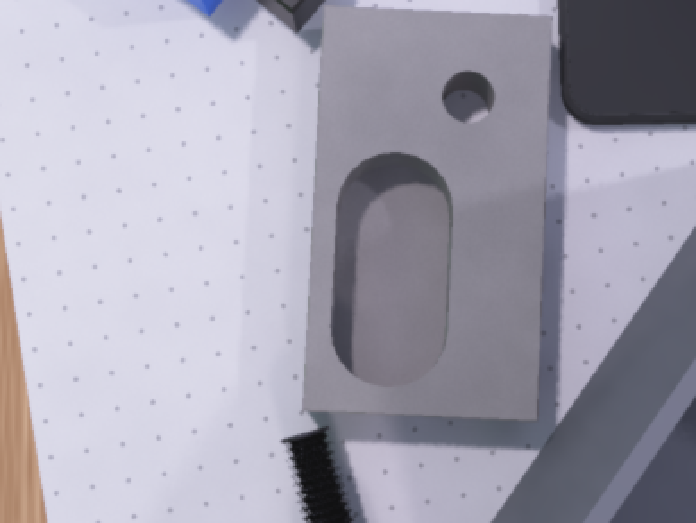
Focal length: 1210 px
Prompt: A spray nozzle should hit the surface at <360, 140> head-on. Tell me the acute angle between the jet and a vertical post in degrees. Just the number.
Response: 0

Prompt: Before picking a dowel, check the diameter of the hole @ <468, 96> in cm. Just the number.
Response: 1.6

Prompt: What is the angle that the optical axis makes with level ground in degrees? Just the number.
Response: 83

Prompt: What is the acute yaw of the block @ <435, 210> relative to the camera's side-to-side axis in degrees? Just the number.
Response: 87

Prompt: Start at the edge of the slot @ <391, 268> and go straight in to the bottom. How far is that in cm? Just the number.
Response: 1.8

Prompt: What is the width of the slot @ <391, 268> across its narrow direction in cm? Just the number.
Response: 3.4

